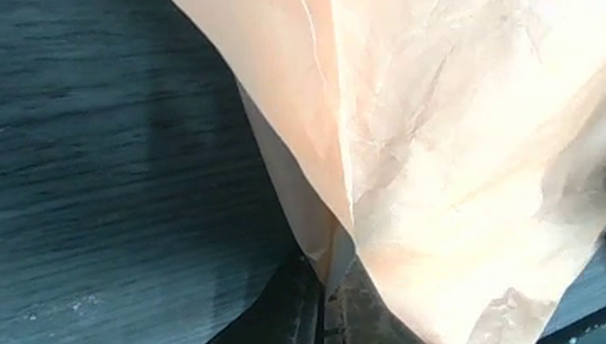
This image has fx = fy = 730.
How far back from the lens is the spot at pixel (227, 150)?
121 millimeters

How much distance separates the camera from the paper at (457, 12)?
130 millimeters

What's the distance from my viewpoint to the spot at pixel (67, 187)?
107 millimeters

I want to know how far the spot at pixel (346, 254) is from the camera.
130 millimeters

So how far away from us is the spot at pixel (128, 230) in this picture?
118 millimeters

From the camera's point of view, which is nearer: the spot at pixel (20, 326) or the spot at pixel (398, 259)?
the spot at pixel (20, 326)

So how far is the paper at (457, 12) from the spot at pixel (398, 259)?
55 millimeters

